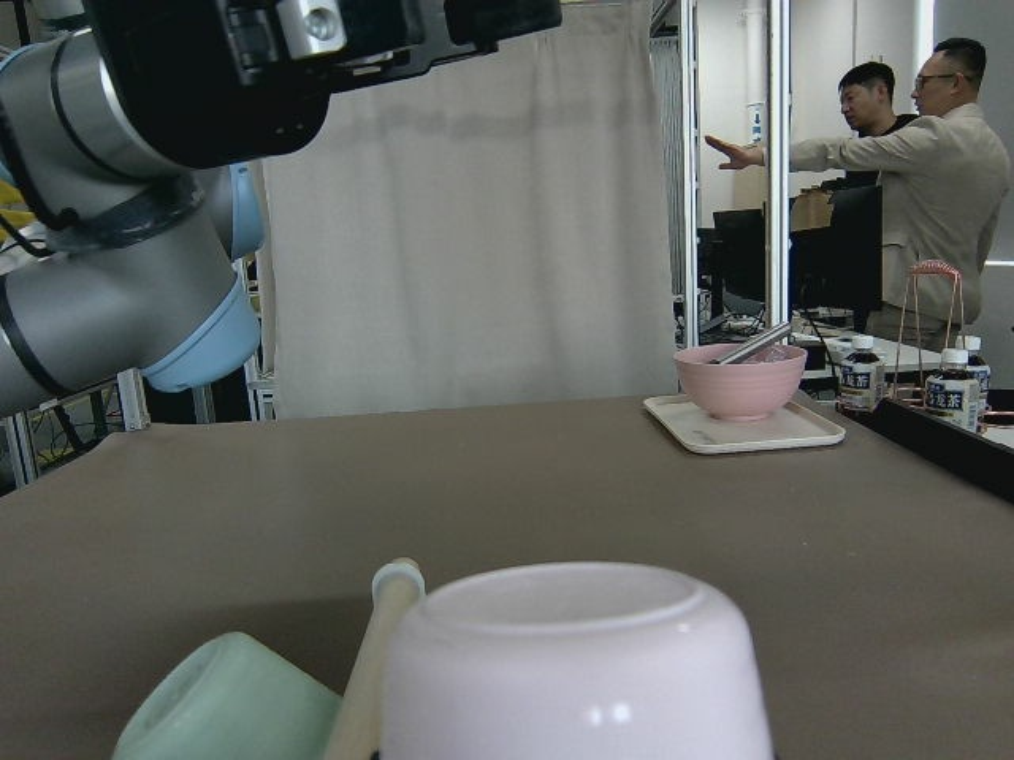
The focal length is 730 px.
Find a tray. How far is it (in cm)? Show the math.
Location: (794, 426)
Edges: (661, 422), (843, 435)
Apparent span = sqrt((843 - 661)^2 + (435 - 422)^2) = 182 px
Real span: about 25.5 cm
Distance = focal length * real span / apparent span = 730 * 25.5 / 182 = 102.3 cm
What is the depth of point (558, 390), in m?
1.920
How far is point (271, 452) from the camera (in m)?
1.138
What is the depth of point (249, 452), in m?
1.147
